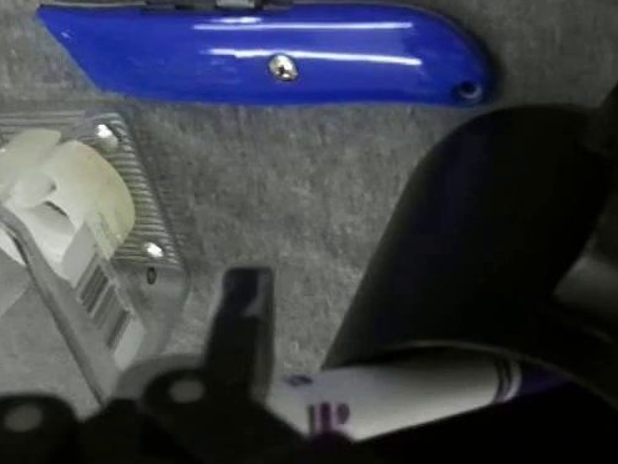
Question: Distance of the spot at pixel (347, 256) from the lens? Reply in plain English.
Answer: The range from the camera to the spot at pixel (347, 256) is 32.0 centimetres.

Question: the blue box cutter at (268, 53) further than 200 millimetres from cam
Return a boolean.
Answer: True

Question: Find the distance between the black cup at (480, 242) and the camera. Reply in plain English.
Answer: The range from the camera to the black cup at (480, 242) is 20.4 centimetres.

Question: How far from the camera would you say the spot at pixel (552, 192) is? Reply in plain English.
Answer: The spot at pixel (552, 192) sits 21.2 centimetres from the camera.

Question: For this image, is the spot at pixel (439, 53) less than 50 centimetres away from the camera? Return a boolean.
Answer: True

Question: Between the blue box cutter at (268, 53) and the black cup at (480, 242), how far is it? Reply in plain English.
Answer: Measured point to point, the black cup at (480, 242) and the blue box cutter at (268, 53) are 9.2 centimetres apart.

